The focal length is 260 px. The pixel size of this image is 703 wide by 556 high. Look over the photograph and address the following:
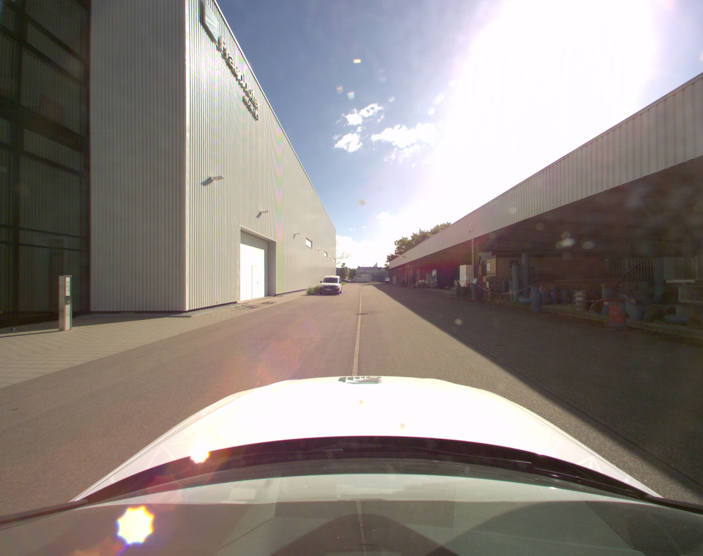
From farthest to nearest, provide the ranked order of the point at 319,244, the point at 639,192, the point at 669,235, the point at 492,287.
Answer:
the point at 319,244
the point at 669,235
the point at 492,287
the point at 639,192

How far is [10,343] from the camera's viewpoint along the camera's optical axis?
5.93 m

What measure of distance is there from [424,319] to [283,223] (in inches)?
696

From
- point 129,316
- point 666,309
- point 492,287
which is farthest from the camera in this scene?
point 492,287

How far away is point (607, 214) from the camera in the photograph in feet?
51.4

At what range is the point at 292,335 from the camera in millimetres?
7037

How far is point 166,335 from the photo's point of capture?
6840 millimetres

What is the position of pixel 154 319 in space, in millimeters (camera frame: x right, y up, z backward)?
(-7291, -1529, -9502)

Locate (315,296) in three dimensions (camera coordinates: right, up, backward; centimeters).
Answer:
(-342, -164, -2196)

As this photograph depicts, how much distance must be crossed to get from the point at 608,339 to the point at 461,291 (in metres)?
11.3

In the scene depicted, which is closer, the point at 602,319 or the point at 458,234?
the point at 602,319

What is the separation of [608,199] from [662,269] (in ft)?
26.8

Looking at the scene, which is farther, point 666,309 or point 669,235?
point 669,235

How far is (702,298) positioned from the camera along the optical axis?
6815 millimetres

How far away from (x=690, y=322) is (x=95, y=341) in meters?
14.3

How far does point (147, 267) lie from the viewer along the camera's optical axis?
1040cm

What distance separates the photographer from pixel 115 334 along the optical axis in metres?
6.75

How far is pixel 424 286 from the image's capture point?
33278 millimetres

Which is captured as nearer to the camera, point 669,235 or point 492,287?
point 492,287

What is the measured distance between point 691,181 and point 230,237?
20401 millimetres

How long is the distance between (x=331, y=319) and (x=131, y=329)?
6102mm

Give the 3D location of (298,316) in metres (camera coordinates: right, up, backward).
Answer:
(-2.30, -1.60, -10.51)

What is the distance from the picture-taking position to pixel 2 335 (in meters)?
6.76
